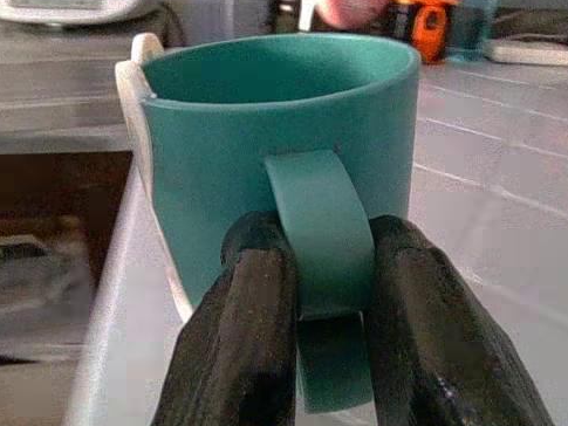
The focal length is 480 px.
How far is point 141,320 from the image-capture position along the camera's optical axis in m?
0.205

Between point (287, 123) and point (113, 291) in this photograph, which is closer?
point (287, 123)

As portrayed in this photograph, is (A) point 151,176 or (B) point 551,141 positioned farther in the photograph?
(B) point 551,141

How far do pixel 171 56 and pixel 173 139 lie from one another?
68 mm

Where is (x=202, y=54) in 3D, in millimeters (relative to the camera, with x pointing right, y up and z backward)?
(-29, 55, -165)

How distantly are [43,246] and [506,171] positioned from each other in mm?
898

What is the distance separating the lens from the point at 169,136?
10.3cm

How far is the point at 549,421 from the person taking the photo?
0.201ft

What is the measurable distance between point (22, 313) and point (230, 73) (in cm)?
84.9

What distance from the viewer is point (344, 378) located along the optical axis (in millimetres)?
93

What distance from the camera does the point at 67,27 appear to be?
0.703 metres

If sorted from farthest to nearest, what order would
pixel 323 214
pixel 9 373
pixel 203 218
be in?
pixel 9 373 → pixel 203 218 → pixel 323 214

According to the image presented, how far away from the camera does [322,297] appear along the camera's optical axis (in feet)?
0.266

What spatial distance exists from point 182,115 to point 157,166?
19 millimetres

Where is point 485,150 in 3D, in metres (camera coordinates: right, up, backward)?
(0.166, 0.052, -0.396)

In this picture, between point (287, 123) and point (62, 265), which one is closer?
point (287, 123)

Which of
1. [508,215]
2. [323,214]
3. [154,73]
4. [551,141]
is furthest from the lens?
[551,141]

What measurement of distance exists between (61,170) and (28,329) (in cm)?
56.0

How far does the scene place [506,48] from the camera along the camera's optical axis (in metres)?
0.684

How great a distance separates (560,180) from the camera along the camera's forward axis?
1.158 feet

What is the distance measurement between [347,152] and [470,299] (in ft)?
0.145

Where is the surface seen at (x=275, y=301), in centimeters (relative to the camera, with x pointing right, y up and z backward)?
(-0.1, -1.3, -6.8)

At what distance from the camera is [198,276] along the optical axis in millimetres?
125
